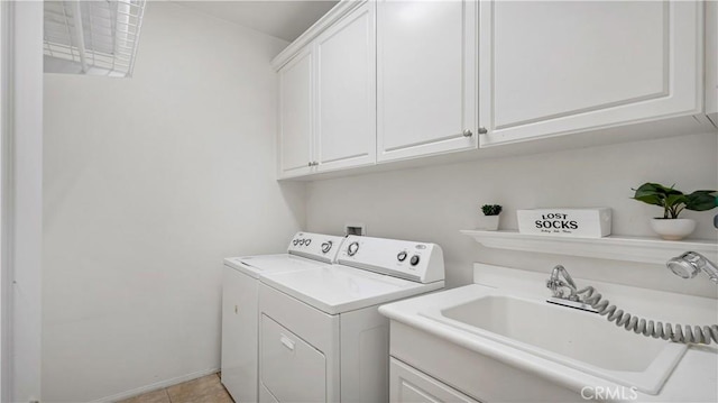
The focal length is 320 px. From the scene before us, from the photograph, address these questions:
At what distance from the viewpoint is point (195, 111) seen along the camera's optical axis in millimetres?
2244

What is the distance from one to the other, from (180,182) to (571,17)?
2.26m

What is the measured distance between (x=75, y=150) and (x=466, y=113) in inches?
84.5

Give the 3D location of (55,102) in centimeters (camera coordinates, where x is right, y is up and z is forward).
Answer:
(-170, 55, 180)

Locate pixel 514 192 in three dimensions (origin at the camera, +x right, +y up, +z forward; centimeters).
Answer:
(68, 4, 141)

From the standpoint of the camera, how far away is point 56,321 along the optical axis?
1.82 metres

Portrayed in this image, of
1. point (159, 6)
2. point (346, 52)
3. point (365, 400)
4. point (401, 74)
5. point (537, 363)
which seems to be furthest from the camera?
point (159, 6)

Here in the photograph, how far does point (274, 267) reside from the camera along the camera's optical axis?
6.15 feet

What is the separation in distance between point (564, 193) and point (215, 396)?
2.24 metres

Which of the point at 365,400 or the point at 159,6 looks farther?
the point at 159,6

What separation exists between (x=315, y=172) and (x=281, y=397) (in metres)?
1.26

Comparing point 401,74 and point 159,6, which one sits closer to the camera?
point 401,74

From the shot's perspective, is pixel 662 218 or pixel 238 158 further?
pixel 238 158

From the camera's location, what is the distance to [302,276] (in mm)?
1610

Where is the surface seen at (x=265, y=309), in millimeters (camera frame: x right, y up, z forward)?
(-463, -532, 1593)

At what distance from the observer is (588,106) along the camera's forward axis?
938 millimetres

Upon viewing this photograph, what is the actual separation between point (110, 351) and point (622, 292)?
264 cm

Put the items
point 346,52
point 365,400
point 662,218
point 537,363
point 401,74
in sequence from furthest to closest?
point 346,52
point 401,74
point 365,400
point 662,218
point 537,363

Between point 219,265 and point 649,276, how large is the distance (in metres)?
2.35

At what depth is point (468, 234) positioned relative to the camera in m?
1.43

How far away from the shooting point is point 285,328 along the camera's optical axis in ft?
4.63

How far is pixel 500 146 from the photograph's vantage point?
1.19 m

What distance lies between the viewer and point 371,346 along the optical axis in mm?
1231
